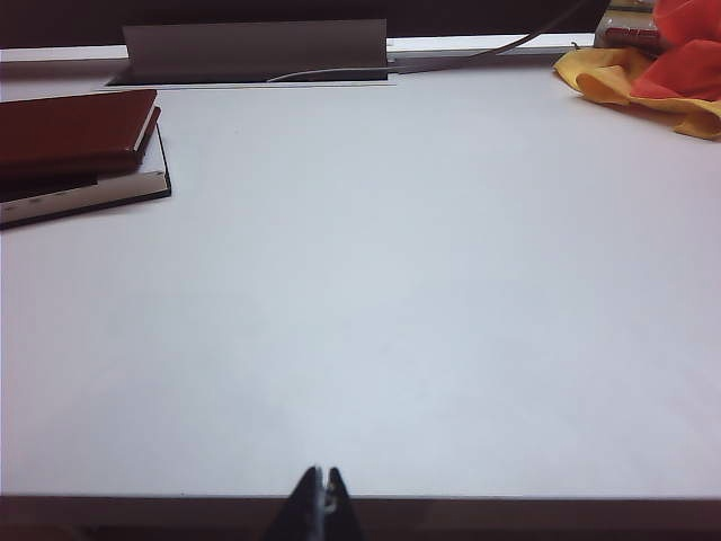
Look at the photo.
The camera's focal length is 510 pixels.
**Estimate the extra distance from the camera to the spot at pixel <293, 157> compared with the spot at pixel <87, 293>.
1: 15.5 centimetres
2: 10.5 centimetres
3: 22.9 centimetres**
1

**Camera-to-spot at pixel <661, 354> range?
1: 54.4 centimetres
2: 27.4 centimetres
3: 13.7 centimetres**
2

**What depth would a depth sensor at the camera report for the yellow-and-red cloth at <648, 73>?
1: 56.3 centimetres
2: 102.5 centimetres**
1

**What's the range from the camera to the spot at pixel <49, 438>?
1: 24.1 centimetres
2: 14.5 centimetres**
1

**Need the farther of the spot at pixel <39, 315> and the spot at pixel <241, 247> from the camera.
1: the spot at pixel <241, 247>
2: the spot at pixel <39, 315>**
1

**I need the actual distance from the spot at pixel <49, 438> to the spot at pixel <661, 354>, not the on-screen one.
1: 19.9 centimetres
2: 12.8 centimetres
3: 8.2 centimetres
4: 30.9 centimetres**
4

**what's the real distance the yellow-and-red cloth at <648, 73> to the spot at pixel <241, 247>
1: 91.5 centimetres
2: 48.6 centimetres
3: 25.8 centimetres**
2

